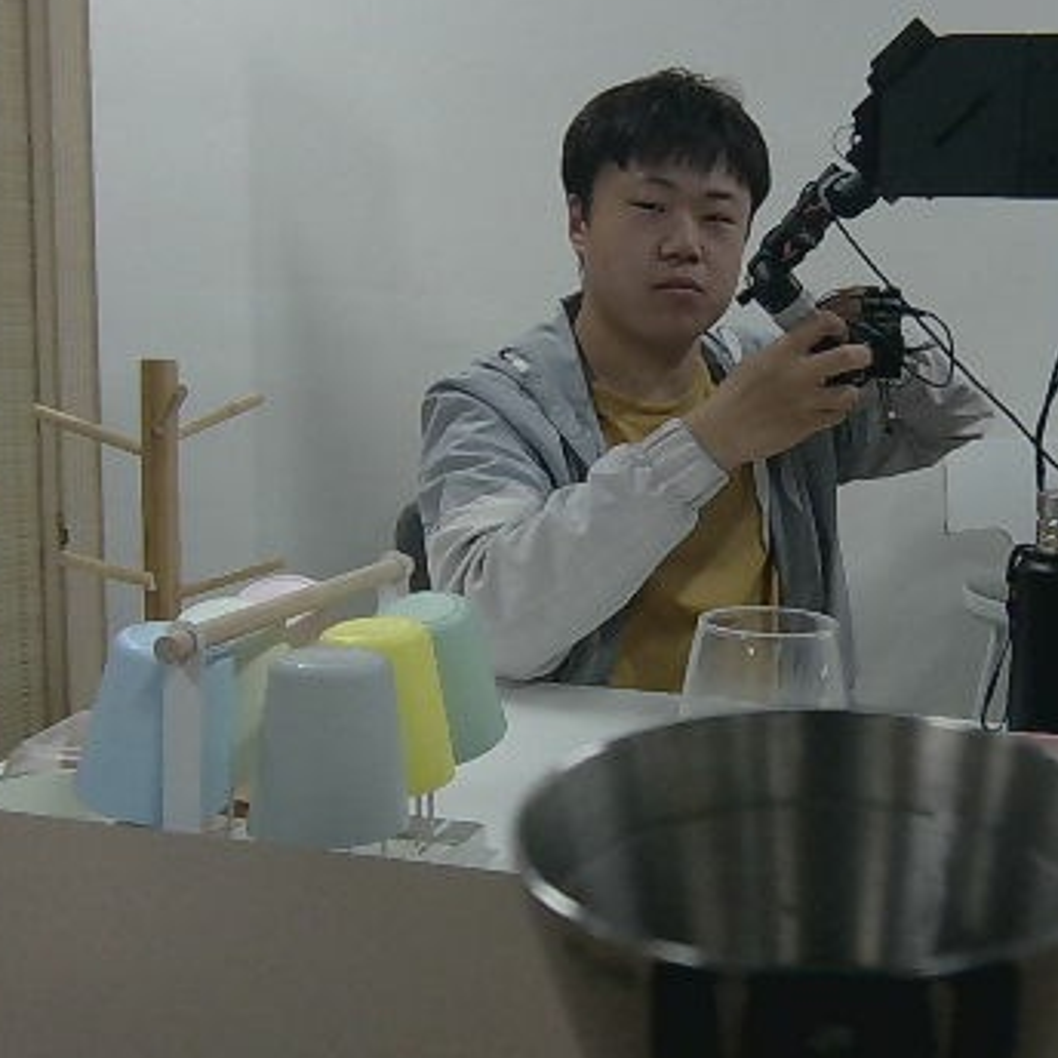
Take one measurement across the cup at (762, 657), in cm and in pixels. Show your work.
Actual size ~ 6.4 cm
Edges: (690, 662), (840, 653)
Size in the image = sqrt((840 - 690)**2 + (662 - 653)**2) = 150 px
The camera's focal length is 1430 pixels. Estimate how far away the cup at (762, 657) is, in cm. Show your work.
Distance = focal length * actual size / size in the image = 1430 * 6.4 / 150 = 61.0 cm
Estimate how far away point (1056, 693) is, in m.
0.881
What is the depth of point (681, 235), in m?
1.282
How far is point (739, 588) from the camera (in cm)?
136.0
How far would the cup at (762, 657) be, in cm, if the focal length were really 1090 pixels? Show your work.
Distance = focal length * actual size / size in the image = 1090 * 6.4 / 150 = 46.5 cm
